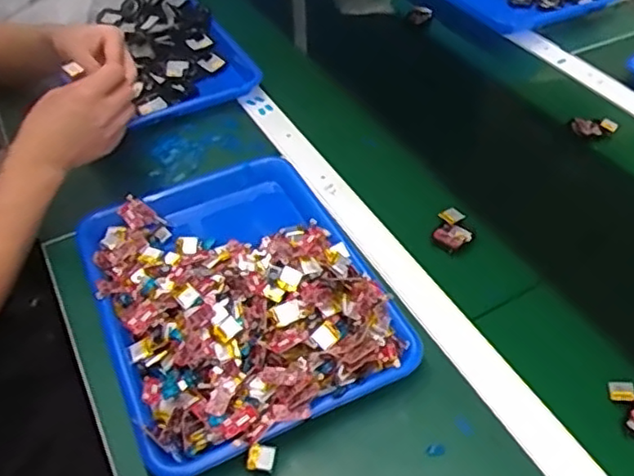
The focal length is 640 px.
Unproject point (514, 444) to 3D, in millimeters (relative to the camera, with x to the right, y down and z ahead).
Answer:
(157, 164, 506)

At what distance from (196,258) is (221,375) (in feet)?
0.55

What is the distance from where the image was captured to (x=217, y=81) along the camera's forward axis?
88.7cm

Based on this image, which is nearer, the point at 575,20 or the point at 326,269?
the point at 326,269

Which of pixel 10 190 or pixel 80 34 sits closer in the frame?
pixel 10 190

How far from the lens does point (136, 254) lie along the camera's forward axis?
0.66m

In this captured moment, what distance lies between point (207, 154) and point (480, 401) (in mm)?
458

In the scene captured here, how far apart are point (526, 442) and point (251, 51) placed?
1273 mm

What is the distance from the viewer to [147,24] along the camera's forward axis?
3.117 ft

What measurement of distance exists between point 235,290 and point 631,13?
809 mm

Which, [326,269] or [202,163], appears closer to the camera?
[326,269]

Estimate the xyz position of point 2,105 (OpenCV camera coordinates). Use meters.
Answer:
(-0.469, -0.198, 0.962)

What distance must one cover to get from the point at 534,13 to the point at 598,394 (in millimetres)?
631

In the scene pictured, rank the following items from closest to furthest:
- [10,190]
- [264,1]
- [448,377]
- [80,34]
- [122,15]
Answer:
[448,377], [10,190], [80,34], [122,15], [264,1]

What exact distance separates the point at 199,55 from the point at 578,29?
57.8cm

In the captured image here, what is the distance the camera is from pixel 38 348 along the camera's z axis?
0.79 meters

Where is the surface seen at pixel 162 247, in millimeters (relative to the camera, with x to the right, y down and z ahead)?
(-160, 10, 666)

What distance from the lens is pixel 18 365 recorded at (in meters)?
0.78

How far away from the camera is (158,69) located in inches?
35.66

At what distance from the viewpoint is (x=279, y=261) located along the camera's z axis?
0.60m

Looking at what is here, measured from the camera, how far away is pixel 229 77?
0.89 meters

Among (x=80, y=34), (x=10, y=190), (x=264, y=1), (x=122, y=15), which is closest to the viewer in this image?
(x=10, y=190)

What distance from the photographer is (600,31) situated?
0.97 m
